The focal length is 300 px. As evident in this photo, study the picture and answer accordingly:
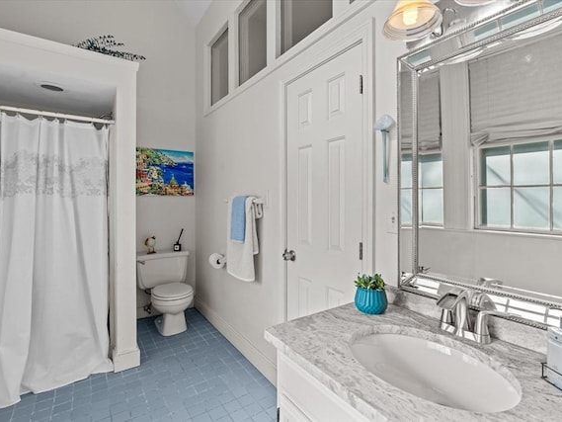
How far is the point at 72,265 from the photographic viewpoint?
88.6 inches

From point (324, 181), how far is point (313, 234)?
0.33 m

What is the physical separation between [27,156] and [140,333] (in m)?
1.77

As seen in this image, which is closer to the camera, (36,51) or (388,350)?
(388,350)

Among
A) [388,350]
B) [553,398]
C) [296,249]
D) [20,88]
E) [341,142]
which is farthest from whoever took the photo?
[20,88]

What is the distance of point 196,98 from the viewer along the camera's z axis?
3502 millimetres

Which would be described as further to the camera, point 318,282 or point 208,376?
point 208,376

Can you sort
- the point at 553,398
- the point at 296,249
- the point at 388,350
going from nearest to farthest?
the point at 553,398, the point at 388,350, the point at 296,249

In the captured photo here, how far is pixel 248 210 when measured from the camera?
2260 mm

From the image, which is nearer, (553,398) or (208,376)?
(553,398)

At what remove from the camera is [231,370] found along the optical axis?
229cm

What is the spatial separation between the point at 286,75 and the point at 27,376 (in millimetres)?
2670

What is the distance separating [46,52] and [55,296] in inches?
65.5

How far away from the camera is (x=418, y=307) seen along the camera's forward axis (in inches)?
45.7

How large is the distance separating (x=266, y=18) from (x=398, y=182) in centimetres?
178

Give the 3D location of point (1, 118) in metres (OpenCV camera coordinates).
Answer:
(-1.81, -0.60, 2.02)

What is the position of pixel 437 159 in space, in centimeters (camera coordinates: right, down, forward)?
(61, -20, 115)

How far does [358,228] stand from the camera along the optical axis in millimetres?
1487

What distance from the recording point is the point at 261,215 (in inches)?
88.9

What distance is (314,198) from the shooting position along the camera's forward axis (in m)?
1.78

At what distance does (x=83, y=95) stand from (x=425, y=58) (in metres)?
2.51

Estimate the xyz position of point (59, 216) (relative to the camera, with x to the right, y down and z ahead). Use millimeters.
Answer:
(-1569, 42, 2195)

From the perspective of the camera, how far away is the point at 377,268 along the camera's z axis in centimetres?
138
